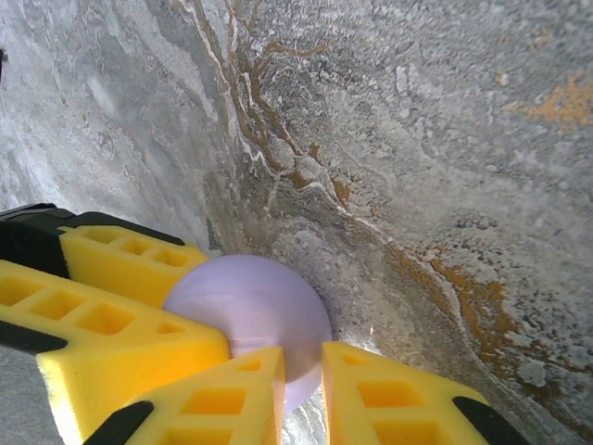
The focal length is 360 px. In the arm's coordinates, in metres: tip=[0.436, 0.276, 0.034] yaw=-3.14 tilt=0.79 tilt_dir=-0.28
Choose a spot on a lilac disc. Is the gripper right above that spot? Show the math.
Lilac disc: at (250, 297)
Going straight down, the gripper lands at: (303, 359)
Gap right in the picture ~ -0.012 m
Gap up in the picture ~ 0.016 m
Picture right, in the arm's axes = (cos(yaw), sin(yaw)) = (cos(-3.14), sin(-3.14)) = (-1.000, -0.002)
Picture up, in the arm's axes = (-sin(yaw), cos(yaw)) = (0.002, -1.000)
Move = gap right * picture right + gap up * picture up = -0.012 * (-1.000, -0.002) + 0.016 * (0.002, -1.000) = (0.012, -0.016) m
Goal = tip + move = (0.436, 0.276) + (0.012, -0.016) = (0.448, 0.260) m
Length of the move = sqrt(0.012**2 + (-0.016)**2) = 0.02000 m
Lined up (within 0.02 m)? 0.02000 >= 0.02, so no
